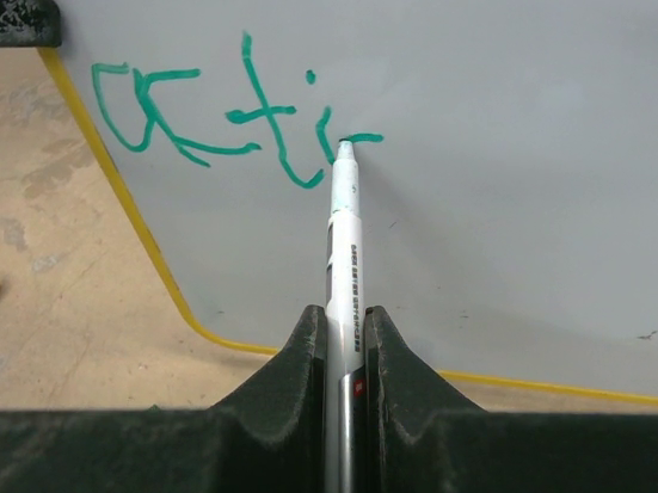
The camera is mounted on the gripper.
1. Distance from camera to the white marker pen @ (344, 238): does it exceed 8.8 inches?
No
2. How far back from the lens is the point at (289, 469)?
Approx. 2.3 inches
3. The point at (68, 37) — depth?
Approx. 6.5 inches
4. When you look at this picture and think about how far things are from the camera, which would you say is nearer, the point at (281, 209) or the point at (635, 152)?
The point at (635, 152)
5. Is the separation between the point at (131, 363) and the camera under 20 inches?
Yes
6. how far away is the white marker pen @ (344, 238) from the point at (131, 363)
Approx. 8.4 inches
